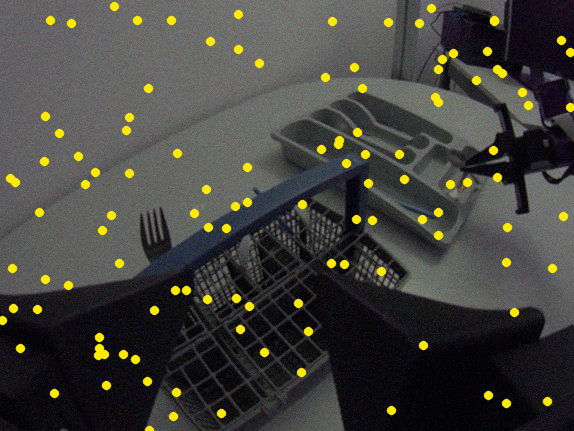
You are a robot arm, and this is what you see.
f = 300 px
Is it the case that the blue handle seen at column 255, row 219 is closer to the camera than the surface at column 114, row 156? yes
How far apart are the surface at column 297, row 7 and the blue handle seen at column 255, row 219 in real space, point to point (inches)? 31.8 inches
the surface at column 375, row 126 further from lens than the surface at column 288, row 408 yes
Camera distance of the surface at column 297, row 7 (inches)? 28.3 inches
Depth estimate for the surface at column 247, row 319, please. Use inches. 8.9 inches
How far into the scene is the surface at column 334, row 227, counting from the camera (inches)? 11.4 inches
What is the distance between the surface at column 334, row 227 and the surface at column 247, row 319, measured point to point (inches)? 4.7 inches
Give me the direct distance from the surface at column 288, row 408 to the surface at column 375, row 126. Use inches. 21.4 inches
